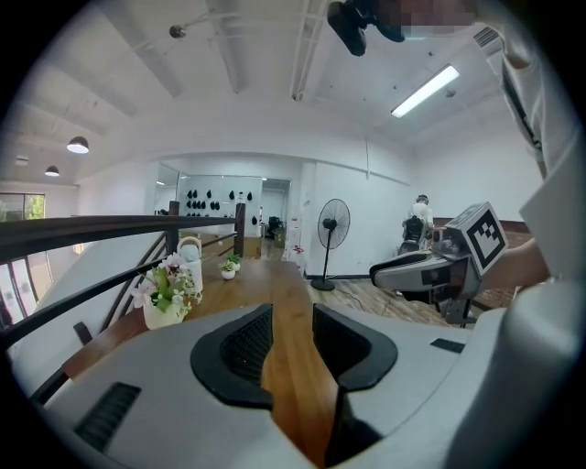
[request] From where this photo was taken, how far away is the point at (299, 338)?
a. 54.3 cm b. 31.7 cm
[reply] b.
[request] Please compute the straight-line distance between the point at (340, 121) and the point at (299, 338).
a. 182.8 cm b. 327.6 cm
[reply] b.
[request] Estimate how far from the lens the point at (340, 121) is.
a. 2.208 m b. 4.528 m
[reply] a.
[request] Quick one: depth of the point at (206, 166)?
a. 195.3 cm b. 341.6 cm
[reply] b.
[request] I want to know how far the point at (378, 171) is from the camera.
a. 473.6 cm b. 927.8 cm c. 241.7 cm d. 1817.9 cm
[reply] c.
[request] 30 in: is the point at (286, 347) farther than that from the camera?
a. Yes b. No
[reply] b.
